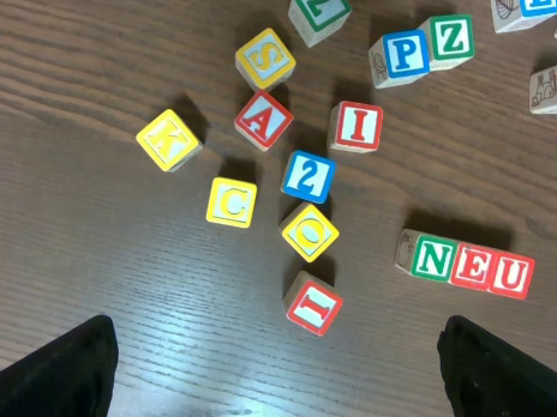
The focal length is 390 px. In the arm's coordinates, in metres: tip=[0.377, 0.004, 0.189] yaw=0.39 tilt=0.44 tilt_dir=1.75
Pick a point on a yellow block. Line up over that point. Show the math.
Yellow block: at (233, 193)
Spot straight below the gripper: (247, 238)
Error right in the image ≈ -0.011 m
Error up in the image ≈ 0.034 m
Image right, in the arm's axes = (cos(yaw), sin(yaw)) = (cos(0.39), sin(0.39)) = (0.925, 0.380)
Image up, in the arm's axes = (-sin(yaw), cos(yaw)) = (-0.380, 0.925)
Move = error right × image right + error up × image up = -0.011 × (0.925, 0.380) + 0.034 × (-0.380, 0.925) = (-0.023, 0.027) m
Target = tip + move = (0.377, 0.004) + (-0.023, 0.027) = (0.354, 0.031) m
Length of the move = √((-0.023)² + 0.027²) = 0.035 m
Lined up already (within 0.02 m)? 0.035 ≥ 0.02, so no
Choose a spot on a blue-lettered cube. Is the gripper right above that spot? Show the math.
Blue-lettered cube: at (399, 56)
Spot straight below the gripper: (247, 238)
Error right in the image ≈ 0.100 m
Error up in the image ≈ 0.127 m
Image right, in the arm's axes = (cos(yaw), sin(yaw)) = (cos(0.39), sin(0.39)) = (0.925, 0.380)
Image up, in the arm's axes = (-sin(yaw), cos(yaw)) = (-0.380, 0.925)
Move = error right × image right + error up × image up = 0.100 × (0.925, 0.380) + 0.127 × (-0.380, 0.925) = (0.044, 0.155) m
Target = tip + move = (0.377, 0.004) + (0.044, 0.155) = (0.421, 0.159) m
Length of the move = √(0.044² + 0.155²) = 0.161 m
Lined up (within 0.02 m)? 0.161 ≥ 0.02, so no
